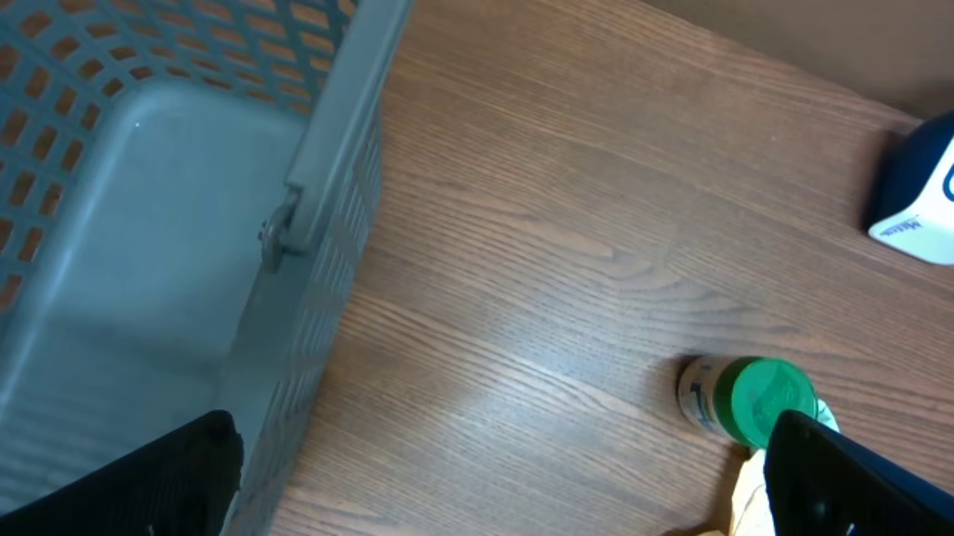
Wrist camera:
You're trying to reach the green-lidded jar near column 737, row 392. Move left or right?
right
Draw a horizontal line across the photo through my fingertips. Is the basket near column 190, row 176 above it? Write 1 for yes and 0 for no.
1
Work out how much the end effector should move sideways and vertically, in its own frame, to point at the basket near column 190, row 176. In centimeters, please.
24.9 centimeters left, 3.8 centimeters down
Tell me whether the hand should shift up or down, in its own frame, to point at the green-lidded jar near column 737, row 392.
down
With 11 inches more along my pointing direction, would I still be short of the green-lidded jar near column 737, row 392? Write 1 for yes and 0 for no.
0
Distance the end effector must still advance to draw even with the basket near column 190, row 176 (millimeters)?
335 millimeters
